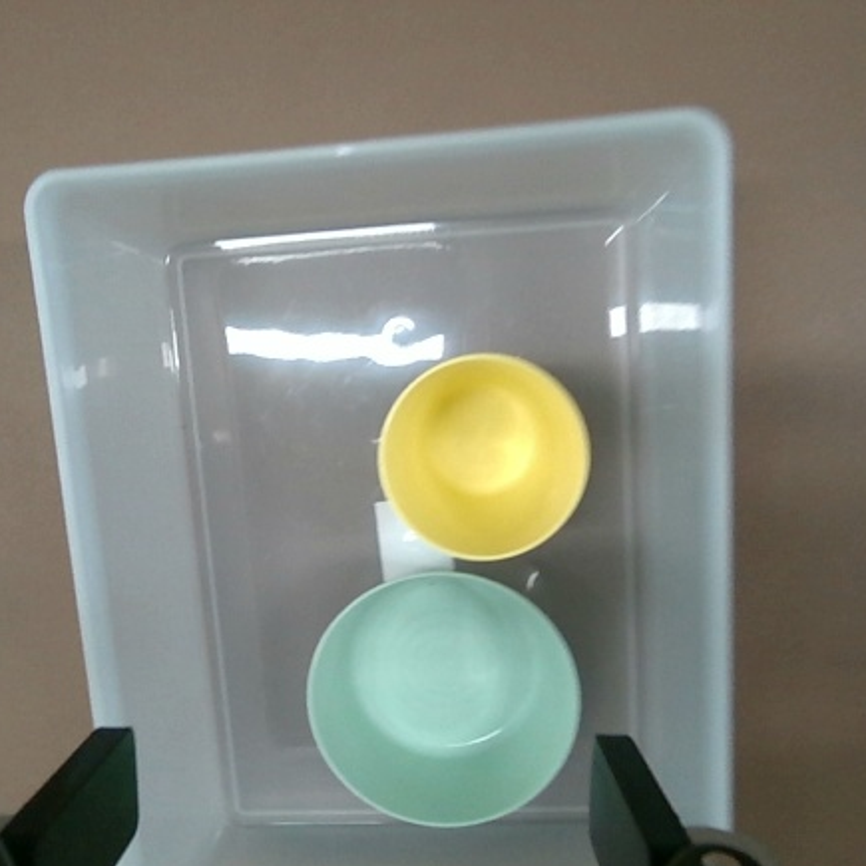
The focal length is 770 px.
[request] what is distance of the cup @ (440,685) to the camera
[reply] 39.0 centimetres
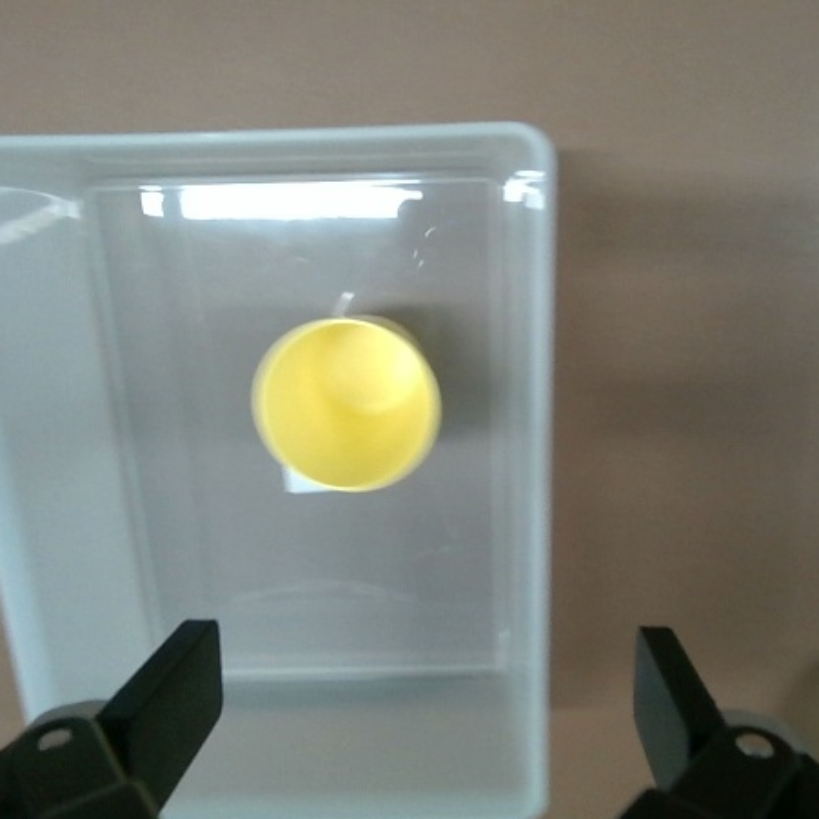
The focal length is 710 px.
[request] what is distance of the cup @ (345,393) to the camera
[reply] 38.3 centimetres
